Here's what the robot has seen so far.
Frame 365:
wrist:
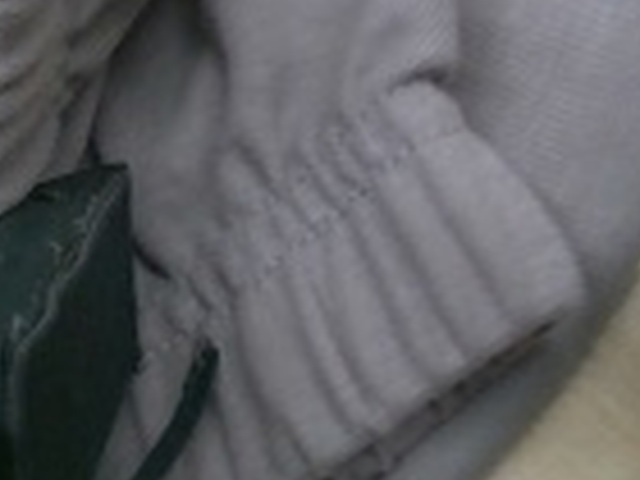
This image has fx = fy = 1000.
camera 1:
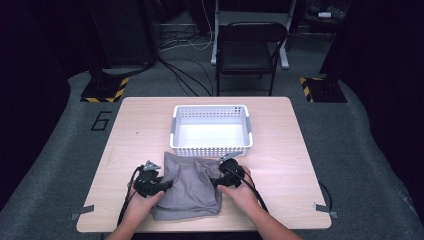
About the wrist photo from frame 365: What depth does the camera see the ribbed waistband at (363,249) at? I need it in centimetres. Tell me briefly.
The depth is 9.1 centimeters.
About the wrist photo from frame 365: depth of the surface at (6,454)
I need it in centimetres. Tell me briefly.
6.7 centimeters, roughly.
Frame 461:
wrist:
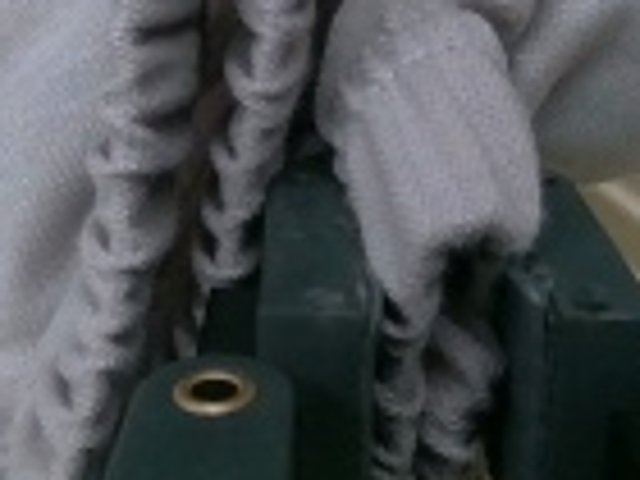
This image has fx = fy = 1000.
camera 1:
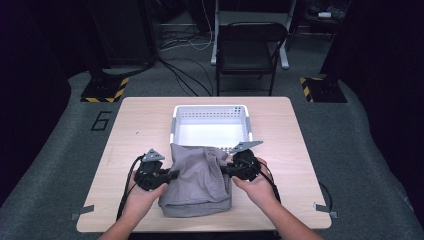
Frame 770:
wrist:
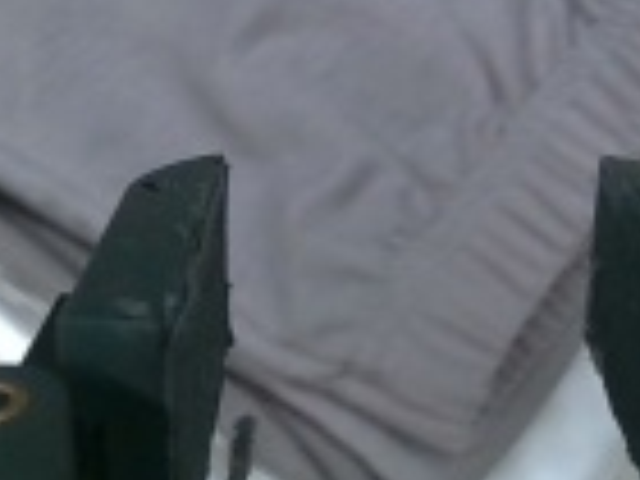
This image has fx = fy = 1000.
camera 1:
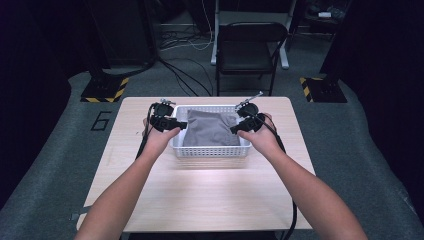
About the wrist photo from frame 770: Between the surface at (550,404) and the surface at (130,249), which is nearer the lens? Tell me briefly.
The surface at (130,249).
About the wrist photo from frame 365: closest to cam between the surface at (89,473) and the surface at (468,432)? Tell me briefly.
Pretty sure it's the surface at (89,473).
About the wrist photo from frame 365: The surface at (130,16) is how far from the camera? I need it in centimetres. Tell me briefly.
I'd say 9.8 centimeters.
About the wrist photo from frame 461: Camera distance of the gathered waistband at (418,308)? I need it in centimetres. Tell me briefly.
Maybe 8.2 centimeters.
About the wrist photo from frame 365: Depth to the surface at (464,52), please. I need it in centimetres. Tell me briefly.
That's 9.7 centimeters.
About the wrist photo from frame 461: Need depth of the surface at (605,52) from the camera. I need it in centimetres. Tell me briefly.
About 9.7 centimeters.
